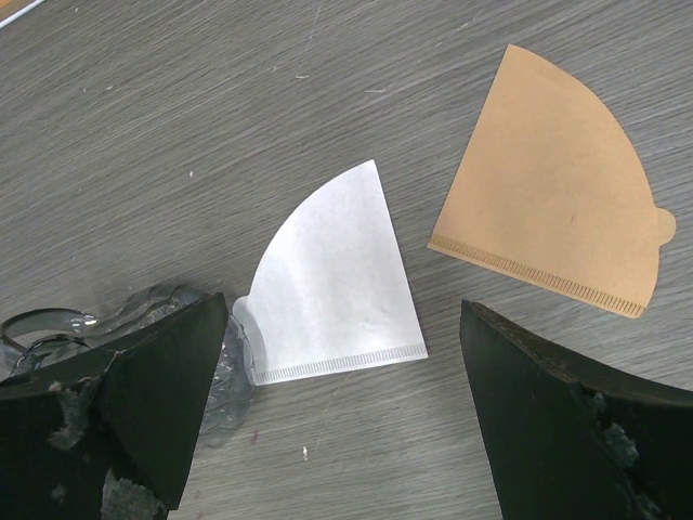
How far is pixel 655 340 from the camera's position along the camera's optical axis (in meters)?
0.214

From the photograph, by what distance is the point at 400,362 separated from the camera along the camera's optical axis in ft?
0.799

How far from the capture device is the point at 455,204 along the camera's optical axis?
23.7 centimetres

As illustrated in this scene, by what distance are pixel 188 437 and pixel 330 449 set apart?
158mm

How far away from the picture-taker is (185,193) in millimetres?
280

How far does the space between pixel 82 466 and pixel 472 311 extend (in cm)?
10.8

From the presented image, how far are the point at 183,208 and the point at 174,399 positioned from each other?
0.197 metres

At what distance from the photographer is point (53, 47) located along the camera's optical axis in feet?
1.002

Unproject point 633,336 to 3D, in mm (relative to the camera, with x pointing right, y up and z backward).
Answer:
(148, -40, -217)

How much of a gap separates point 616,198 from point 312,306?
0.177 meters

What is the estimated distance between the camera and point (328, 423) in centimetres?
25.9

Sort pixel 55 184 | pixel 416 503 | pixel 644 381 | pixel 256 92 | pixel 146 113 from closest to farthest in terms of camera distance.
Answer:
pixel 644 381
pixel 416 503
pixel 256 92
pixel 146 113
pixel 55 184

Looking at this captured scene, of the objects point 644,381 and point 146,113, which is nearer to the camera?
point 644,381

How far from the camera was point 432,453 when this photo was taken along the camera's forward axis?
244mm

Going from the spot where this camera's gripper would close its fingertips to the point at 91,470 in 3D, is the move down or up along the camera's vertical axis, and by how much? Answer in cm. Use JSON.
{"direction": "down", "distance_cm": 1.9}

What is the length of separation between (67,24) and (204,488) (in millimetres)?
340

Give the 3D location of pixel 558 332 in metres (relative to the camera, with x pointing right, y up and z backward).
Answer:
(0.112, -0.039, -0.226)

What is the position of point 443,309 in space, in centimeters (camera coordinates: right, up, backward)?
(5.4, -2.8, -24.0)

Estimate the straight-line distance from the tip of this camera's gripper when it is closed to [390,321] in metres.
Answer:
0.102

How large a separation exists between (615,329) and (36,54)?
424mm

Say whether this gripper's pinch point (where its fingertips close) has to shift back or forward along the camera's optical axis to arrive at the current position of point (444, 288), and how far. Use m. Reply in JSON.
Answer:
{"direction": "forward", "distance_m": 0.091}

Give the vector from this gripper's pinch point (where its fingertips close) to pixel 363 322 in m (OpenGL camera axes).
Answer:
(0.012, -0.019, -0.102)

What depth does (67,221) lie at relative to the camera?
1.002 ft

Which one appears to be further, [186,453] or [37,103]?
[37,103]

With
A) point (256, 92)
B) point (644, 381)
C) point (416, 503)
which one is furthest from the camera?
point (256, 92)

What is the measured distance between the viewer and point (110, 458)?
0.080 m

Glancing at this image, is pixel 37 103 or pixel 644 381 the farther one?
pixel 37 103
